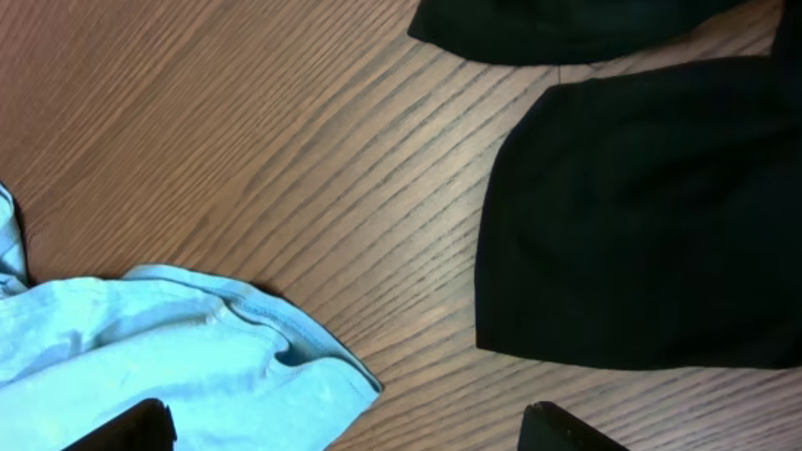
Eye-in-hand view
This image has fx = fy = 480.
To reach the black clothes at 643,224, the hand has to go right.
